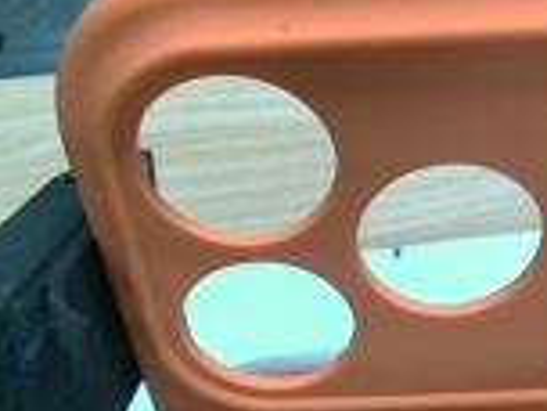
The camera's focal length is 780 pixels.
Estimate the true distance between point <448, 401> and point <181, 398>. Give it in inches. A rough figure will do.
1 inch
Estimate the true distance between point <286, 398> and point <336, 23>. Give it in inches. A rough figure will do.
2 inches
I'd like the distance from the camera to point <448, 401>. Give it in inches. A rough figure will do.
3 inches
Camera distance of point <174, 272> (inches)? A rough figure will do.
3 inches
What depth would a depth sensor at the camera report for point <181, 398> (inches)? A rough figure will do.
4 inches
